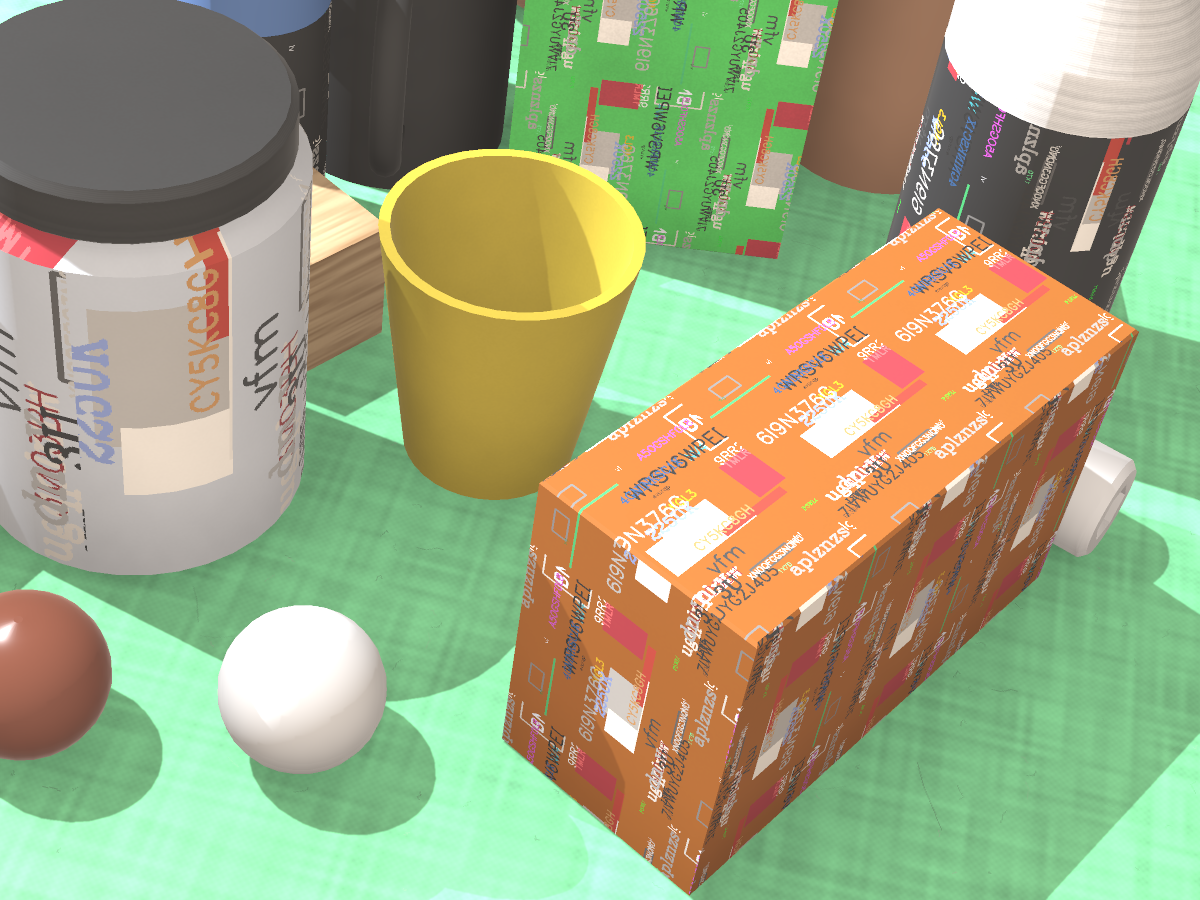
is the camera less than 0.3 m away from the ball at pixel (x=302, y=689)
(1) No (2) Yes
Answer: (1) No
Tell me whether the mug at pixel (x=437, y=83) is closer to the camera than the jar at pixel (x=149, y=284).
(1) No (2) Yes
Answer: (1) No
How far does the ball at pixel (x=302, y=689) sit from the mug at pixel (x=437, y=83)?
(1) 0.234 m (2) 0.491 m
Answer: (1) 0.234 m
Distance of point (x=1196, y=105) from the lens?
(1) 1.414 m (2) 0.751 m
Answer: (2) 0.751 m
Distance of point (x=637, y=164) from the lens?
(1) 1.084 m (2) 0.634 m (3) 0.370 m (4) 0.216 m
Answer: (2) 0.634 m
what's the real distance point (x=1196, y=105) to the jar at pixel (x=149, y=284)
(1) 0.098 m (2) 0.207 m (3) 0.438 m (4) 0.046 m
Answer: (3) 0.438 m
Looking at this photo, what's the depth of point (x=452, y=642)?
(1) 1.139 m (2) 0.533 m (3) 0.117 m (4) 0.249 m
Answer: (2) 0.533 m
